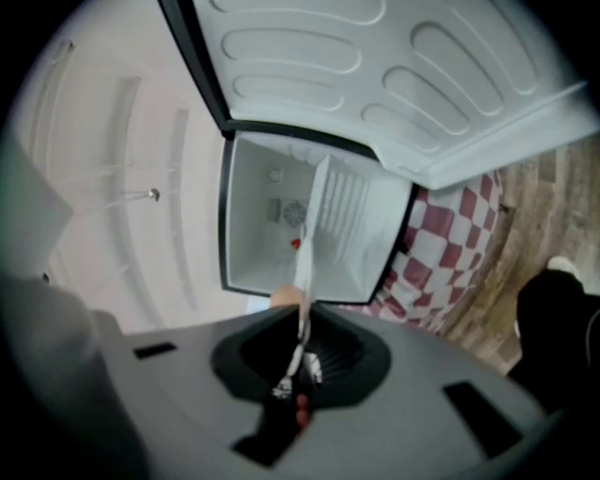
> distance camera the point at x=350, y=199
Give it in centimetres. Round it.
48 cm.
> What distance is the point at x=399, y=281 from the camera at? Give it in centimetres. Round it.
33 cm.
> Work out how far the point at x=365, y=146 is from the camera's viewpoint. Give it in centimetres. Round it.
20 cm.
> camera distance: the point at x=401, y=184 less than the point at x=358, y=146? Return a boolean.
False
> What's the camera's distance to the point at x=401, y=293? Give it in centimetres. Round it.
31 cm.
> Tell me if the point at x=403, y=202 is beyond 20 cm from the camera. Return a boolean.
True
> Measure the straight-line distance from the point at x=401, y=293 to the point at x=403, y=202. Give it in centimetres. Round it.
23 cm.
> What's the as-the-crow-flies distance from the point at x=365, y=146 to the point at x=401, y=184? Give it in centimetres. Round it.
17 cm.
